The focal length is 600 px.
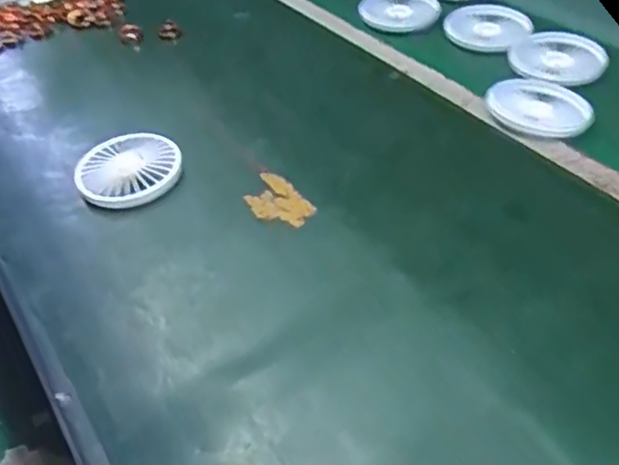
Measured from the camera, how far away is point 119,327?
15.93 inches

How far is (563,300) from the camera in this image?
392 millimetres

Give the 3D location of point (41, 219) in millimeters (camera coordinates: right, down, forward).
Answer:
(-217, -10, 487)

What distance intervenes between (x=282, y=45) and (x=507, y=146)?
0.986ft

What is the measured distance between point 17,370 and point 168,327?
0.93 meters

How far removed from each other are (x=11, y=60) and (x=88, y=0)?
16.6cm

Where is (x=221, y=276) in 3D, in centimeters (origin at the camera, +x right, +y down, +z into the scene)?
(-6.3, 3.1, 43.2)

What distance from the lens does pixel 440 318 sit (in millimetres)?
394

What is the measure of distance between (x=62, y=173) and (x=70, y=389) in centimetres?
21.7

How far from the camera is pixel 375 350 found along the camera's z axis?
0.38m

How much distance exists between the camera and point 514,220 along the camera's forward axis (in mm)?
452

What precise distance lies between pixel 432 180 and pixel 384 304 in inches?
5.50

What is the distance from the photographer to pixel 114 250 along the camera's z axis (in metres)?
0.46

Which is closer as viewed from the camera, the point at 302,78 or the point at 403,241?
the point at 403,241

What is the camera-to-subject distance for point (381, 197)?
49.1 cm

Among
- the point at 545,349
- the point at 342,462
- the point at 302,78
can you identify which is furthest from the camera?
the point at 302,78

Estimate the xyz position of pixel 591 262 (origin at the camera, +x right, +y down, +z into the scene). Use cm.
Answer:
(19.3, 2.0, 41.3)

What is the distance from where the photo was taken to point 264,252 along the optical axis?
1.468 ft

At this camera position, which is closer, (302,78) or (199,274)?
(199,274)

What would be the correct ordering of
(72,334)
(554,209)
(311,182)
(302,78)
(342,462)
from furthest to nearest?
(302,78) > (311,182) > (554,209) > (72,334) > (342,462)

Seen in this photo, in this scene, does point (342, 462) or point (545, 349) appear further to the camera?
point (545, 349)

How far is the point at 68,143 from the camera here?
22.62 inches

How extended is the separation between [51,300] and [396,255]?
0.25 m
